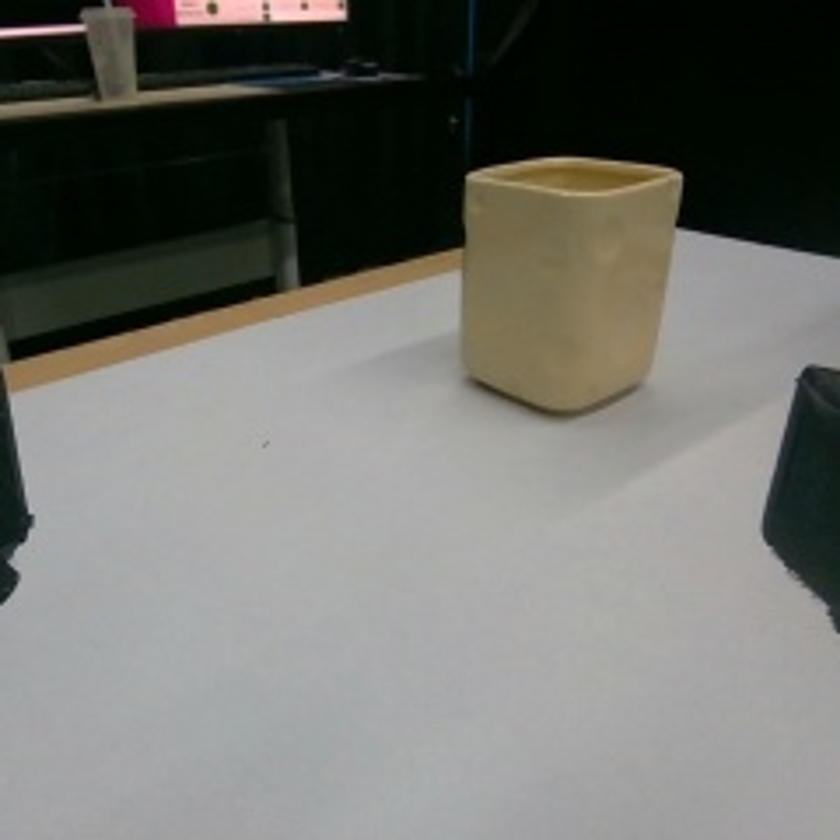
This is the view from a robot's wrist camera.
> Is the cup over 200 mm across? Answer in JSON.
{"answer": false}
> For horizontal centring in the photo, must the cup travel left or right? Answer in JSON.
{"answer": "left"}
